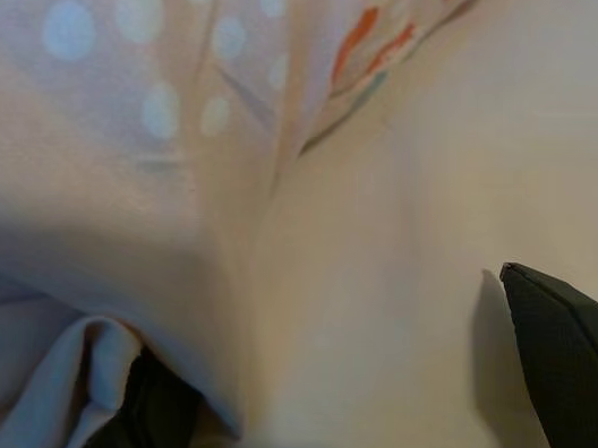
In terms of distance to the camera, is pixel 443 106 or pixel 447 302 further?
pixel 443 106

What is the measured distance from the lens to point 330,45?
0.302ft

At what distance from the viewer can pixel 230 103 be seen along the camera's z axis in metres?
0.076

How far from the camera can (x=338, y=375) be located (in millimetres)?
96

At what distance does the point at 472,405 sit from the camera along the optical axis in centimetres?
9.7

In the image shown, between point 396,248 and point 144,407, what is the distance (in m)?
0.072

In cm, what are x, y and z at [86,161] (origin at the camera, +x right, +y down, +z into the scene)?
(-2.8, -0.8, 6.2)

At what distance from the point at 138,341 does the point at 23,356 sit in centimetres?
1.8

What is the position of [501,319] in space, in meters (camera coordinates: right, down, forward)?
(0.045, 0.021, 0.100)

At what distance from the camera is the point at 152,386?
66 mm

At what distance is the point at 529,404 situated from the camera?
0.325 ft

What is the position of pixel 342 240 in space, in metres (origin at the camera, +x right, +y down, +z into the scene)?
(0.011, 0.004, 0.116)

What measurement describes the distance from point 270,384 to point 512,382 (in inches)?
2.05

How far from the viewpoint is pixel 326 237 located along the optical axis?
116 millimetres

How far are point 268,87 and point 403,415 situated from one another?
0.070 metres

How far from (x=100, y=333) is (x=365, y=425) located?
0.054 metres

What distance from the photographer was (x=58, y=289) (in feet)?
0.214

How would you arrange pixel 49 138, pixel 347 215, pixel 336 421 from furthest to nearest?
pixel 347 215
pixel 336 421
pixel 49 138

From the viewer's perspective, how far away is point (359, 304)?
108mm

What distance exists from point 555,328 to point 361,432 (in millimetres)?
42

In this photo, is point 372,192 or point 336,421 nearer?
point 336,421

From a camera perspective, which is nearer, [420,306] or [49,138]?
[49,138]

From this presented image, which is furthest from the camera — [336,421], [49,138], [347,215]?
[347,215]
